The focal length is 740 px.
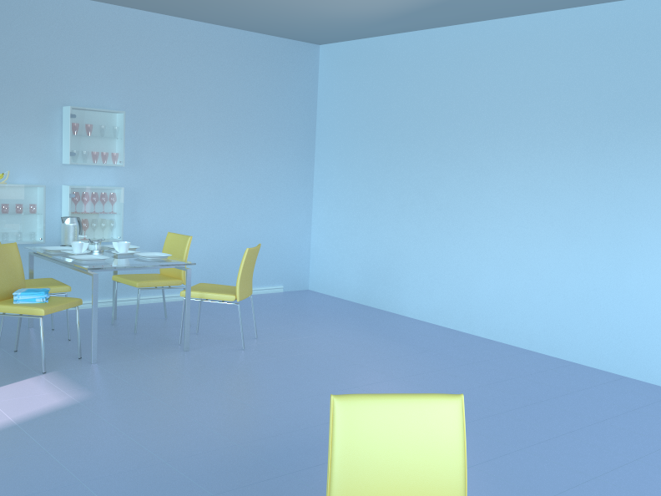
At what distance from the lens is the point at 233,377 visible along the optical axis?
4424mm

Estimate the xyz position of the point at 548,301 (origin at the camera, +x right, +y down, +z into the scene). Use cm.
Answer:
(158, 39, 530)

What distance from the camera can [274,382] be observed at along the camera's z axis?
4356 mm

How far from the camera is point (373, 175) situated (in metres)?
6.86

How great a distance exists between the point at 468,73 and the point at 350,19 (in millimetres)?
1088

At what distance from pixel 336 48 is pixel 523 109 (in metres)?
2.44

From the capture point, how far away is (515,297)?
554 cm

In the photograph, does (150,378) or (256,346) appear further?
(256,346)

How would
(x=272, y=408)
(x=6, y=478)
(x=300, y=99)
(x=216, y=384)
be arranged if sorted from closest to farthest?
(x=6, y=478) → (x=272, y=408) → (x=216, y=384) → (x=300, y=99)

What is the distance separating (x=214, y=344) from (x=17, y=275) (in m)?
1.35

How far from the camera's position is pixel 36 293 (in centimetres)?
445

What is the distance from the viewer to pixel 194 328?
5.68m

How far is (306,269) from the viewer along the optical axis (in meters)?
7.70

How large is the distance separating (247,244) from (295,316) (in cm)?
118

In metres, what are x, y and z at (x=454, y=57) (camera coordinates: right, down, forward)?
(1.02, -1.57, 6.08)

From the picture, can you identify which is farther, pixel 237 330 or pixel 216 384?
pixel 237 330

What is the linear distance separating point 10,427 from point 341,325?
119 inches

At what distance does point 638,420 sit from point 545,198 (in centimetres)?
189

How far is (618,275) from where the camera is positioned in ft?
15.9

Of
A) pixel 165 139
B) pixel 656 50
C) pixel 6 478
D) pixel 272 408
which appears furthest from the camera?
pixel 165 139

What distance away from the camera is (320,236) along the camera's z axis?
24.8 feet

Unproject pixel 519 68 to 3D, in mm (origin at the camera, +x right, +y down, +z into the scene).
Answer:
(1433, -1357, 5566)

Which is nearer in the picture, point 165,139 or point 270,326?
point 270,326
